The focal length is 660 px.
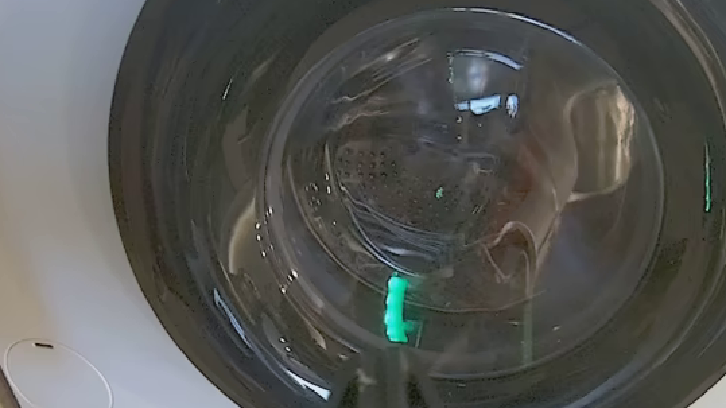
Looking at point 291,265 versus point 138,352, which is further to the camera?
point 138,352

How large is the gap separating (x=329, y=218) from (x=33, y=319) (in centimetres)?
30.5

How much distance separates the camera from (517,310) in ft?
1.755

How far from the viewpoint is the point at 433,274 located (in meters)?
0.540

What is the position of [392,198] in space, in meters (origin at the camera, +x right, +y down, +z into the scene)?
(0.024, -0.003, 0.518)

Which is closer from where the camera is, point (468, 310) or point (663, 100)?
point (663, 100)

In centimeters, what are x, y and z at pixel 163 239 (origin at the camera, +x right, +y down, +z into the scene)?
(-14.8, 2.7, 50.1)

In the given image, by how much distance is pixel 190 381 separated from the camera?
2.008 feet

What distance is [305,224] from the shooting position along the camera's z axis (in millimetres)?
527

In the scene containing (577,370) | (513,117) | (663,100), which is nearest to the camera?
(663,100)

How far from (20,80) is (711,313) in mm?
531

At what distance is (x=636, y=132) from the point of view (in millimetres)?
446

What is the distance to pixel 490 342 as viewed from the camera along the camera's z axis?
0.544m

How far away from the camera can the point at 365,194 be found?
0.518 metres

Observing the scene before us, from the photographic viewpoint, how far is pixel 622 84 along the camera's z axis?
0.428m

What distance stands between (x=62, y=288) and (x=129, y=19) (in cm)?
25.7

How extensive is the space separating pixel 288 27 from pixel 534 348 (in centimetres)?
31.3

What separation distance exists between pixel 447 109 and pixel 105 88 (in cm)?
24.2

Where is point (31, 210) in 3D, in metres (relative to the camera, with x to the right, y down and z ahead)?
(-0.269, 0.007, 0.552)

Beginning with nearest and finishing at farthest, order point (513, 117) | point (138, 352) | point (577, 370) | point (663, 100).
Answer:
point (663, 100) < point (513, 117) < point (577, 370) < point (138, 352)

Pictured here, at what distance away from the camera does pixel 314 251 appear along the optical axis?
537 millimetres

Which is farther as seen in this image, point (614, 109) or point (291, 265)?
point (291, 265)

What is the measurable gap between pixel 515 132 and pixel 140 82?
10.05 inches
